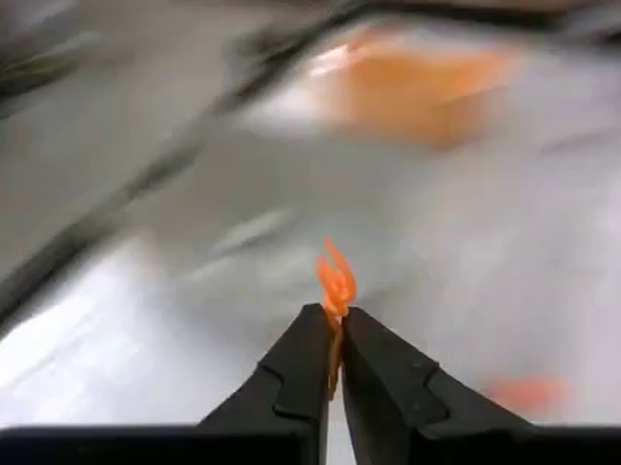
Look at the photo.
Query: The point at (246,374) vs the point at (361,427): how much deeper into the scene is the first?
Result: 0.218 m.
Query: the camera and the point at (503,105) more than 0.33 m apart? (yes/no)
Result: Yes.
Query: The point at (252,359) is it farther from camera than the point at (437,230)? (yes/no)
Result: No.
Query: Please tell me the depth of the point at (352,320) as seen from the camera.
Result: 0.097 m.
